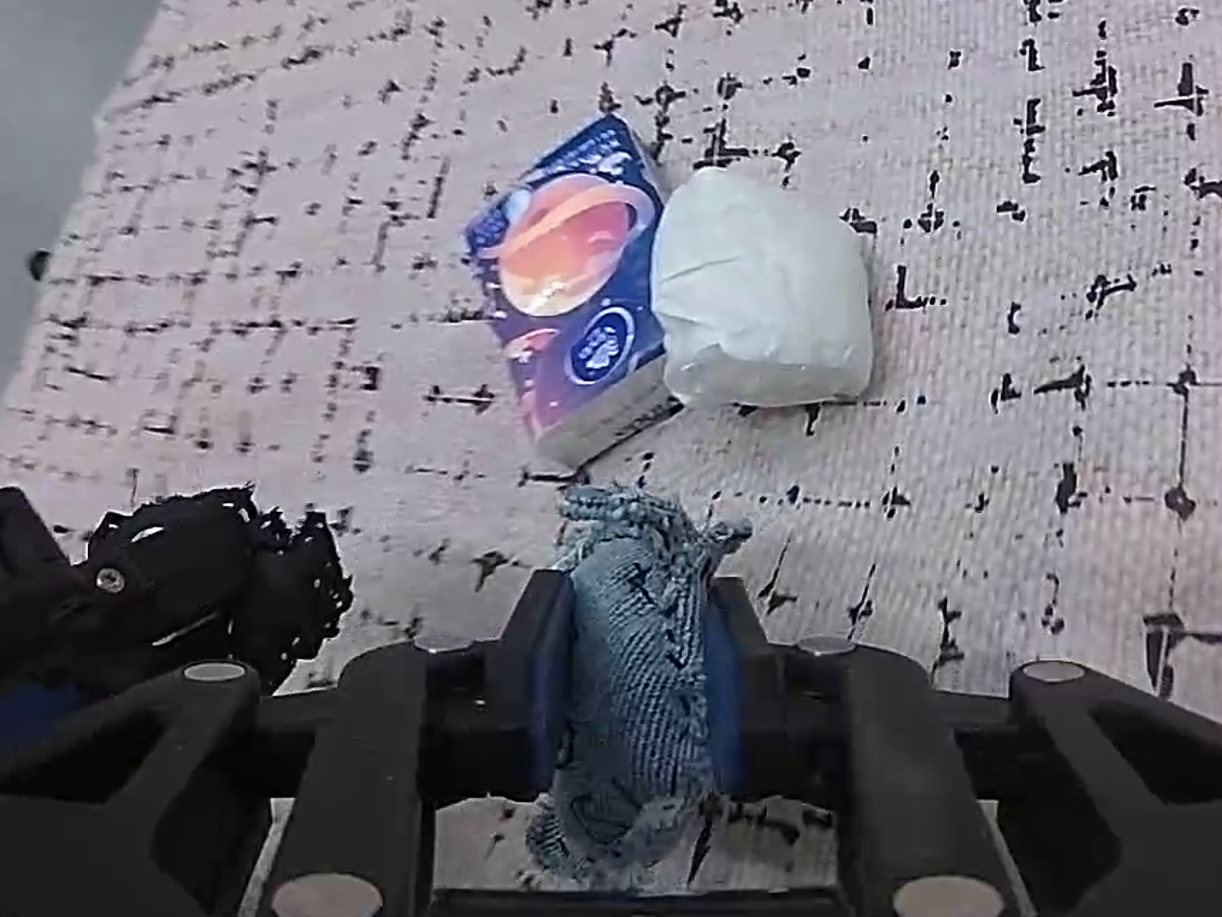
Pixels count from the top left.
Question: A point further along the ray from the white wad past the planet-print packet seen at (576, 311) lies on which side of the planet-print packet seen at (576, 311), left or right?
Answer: left

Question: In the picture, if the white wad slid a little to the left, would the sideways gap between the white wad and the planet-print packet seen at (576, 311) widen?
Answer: no

